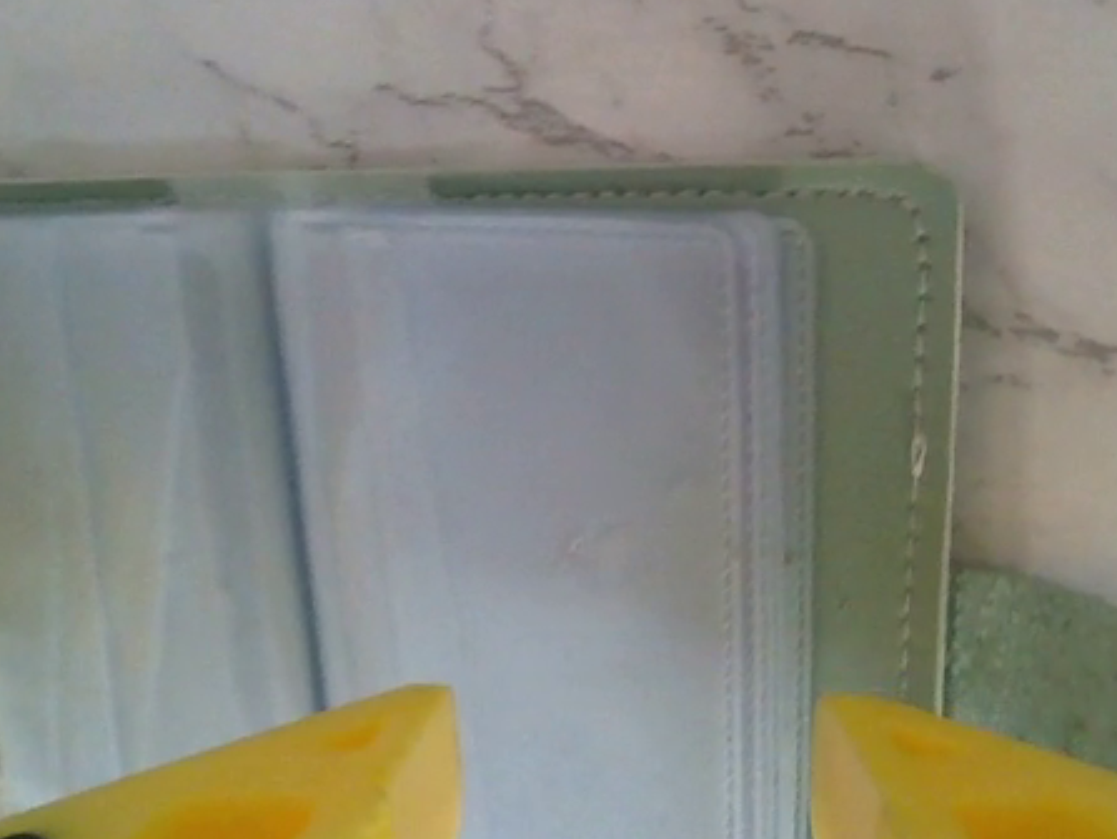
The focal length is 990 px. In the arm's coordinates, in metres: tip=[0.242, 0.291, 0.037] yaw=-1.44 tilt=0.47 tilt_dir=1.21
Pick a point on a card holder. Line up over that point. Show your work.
Card holder: at (549, 419)
Where the gripper would land: (713, 642)
Error right in the image ≈ -0.020 m
Error up in the image ≈ 0.025 m
Image right, in the arm's axes = (cos(yaw), sin(yaw)) = (cos(-1.44), sin(-1.44)) = (0.130, -0.991)
Image up, in the arm's axes = (-sin(yaw), cos(yaw)) = (0.991, 0.130)
Move = error right × image right + error up × image up = -0.020 × (0.130, -0.991) + 0.025 × (0.991, 0.130) = (0.022, 0.023) m
New position = tip + move = (0.242, 0.291) + (0.022, 0.023) = (0.264, 0.314) m
Distance to move = √(0.022² + 0.023²) = 0.032 m
Lined up before moving (within 0.02 m)? 0.032 ≥ 0.02, so no
